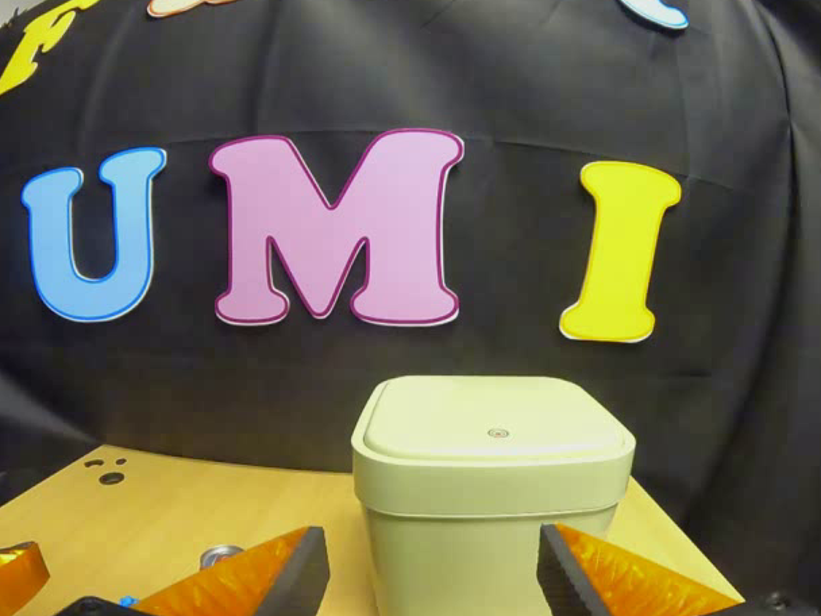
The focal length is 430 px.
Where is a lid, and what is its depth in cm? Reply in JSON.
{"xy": [446, 419], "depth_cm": 32.1}
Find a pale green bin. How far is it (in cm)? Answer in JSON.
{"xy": [493, 455], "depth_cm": 26.1}
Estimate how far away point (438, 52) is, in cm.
46.4
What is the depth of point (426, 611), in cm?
29.2
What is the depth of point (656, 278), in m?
0.583
